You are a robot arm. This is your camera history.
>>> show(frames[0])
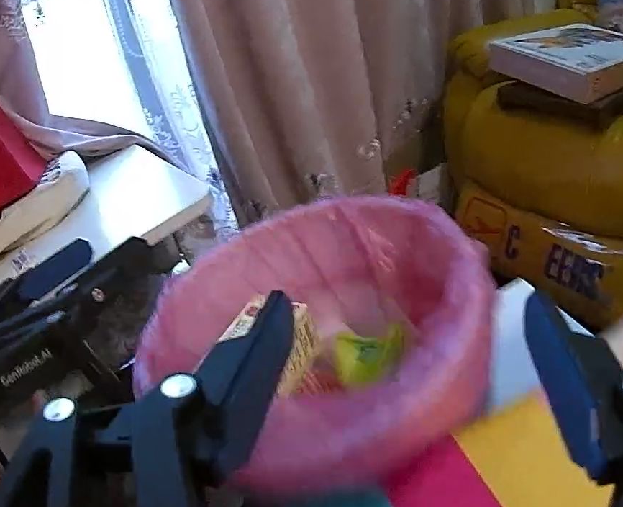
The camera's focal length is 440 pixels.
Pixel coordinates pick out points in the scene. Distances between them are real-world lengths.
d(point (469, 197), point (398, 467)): 104 centimetres
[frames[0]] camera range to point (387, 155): 131 centimetres
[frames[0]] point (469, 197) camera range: 113 centimetres
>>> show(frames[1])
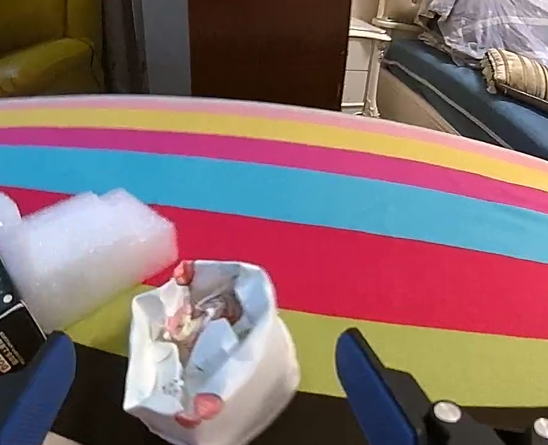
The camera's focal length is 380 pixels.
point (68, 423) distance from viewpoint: 12 centimetres
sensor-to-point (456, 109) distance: 119 centimetres
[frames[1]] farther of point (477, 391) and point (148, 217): point (148, 217)
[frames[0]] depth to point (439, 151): 139 centimetres
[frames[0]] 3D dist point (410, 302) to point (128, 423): 29 centimetres
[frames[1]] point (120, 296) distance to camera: 18 centimetres
